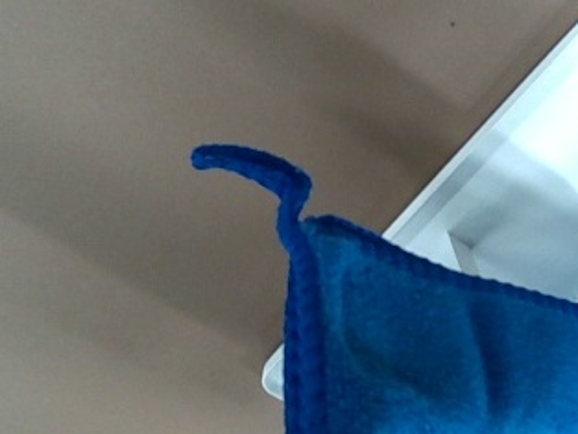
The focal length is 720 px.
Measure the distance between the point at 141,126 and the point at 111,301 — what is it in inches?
3.56

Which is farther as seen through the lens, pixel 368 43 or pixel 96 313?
pixel 96 313

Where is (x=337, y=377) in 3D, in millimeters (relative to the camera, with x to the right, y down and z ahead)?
(10, 32, 142)

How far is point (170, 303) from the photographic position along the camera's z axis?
350mm

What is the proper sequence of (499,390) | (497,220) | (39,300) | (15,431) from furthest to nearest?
1. (15,431)
2. (39,300)
3. (497,220)
4. (499,390)

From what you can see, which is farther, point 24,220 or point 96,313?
point 96,313

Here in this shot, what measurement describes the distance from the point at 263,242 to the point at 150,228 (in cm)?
5.1

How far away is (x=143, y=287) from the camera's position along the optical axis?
1.133 feet

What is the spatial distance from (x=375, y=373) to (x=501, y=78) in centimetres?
18.5

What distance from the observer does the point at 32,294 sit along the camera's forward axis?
1.141 ft

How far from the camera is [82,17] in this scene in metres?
0.289

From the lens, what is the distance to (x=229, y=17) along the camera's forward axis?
0.288m

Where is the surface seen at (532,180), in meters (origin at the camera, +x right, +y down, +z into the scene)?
(0.110, -0.017, 0.314)

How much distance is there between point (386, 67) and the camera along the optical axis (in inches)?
11.66

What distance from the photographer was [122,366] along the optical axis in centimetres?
36.8

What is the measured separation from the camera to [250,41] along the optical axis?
0.959 feet

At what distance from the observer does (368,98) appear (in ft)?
0.992

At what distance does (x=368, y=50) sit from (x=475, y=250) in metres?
0.107

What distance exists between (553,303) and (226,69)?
0.172 metres

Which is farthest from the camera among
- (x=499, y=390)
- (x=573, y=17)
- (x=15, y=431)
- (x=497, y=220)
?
(x=15, y=431)

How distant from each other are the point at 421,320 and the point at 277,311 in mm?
192

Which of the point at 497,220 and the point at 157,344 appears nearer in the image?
the point at 497,220

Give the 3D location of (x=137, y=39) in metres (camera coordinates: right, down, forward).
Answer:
(-0.059, -0.070, 0.293)
